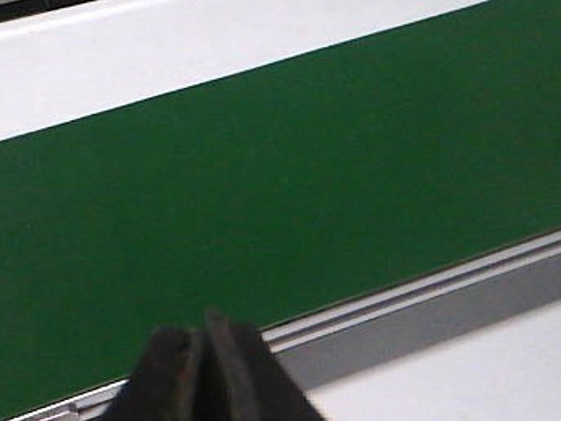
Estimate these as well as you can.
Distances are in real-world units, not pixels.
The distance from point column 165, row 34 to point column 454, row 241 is 27.5 cm.
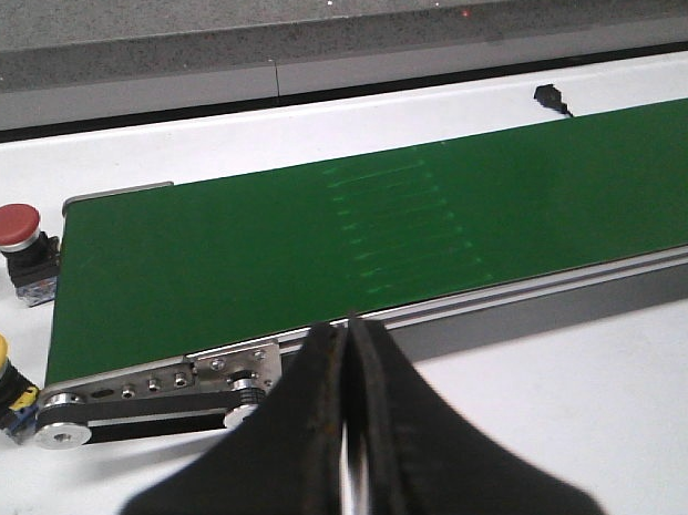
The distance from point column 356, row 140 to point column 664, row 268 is 29.9 cm.
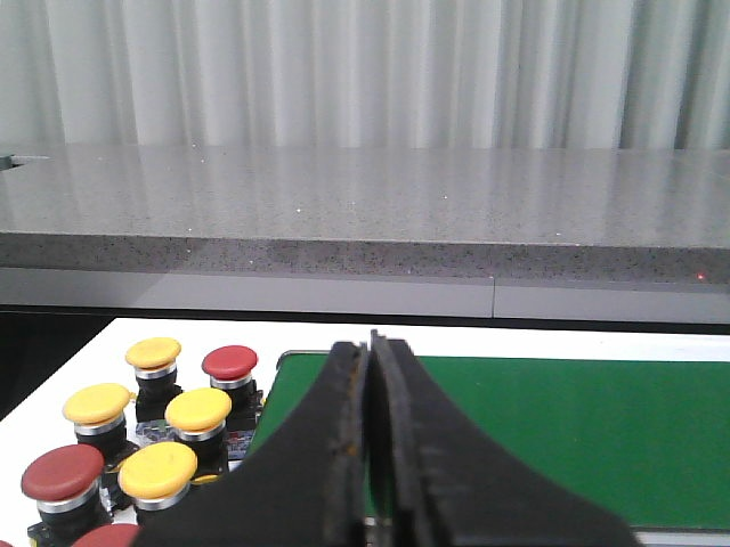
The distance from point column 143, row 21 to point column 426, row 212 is 74.3 cm.
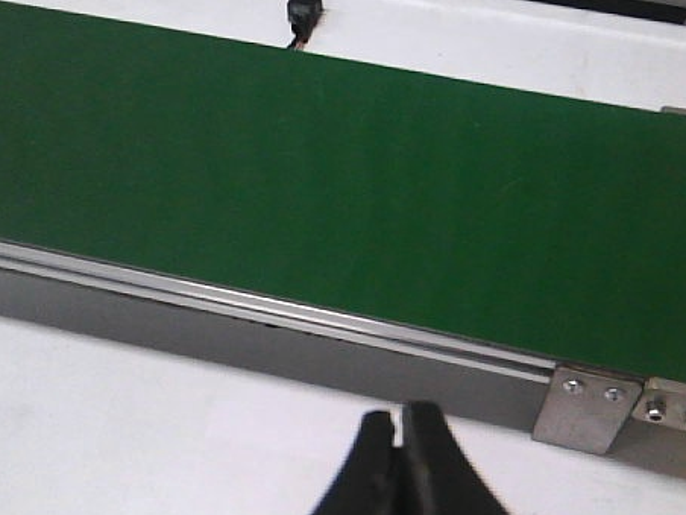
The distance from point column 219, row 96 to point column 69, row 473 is 18.8 cm.
